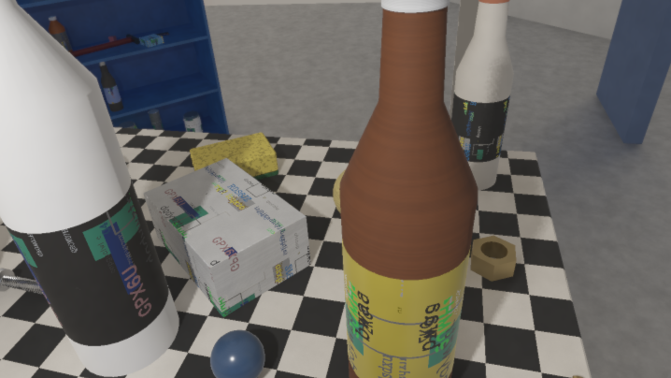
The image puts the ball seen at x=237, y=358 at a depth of 34.9 cm.
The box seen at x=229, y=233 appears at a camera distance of 43.0 cm.
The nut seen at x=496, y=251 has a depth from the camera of 47.5 cm.
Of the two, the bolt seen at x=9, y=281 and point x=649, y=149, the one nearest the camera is the bolt seen at x=9, y=281.
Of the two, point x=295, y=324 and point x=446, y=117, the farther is point x=295, y=324.
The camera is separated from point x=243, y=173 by 51.5 cm.
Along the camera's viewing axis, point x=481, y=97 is 51.1 cm out.
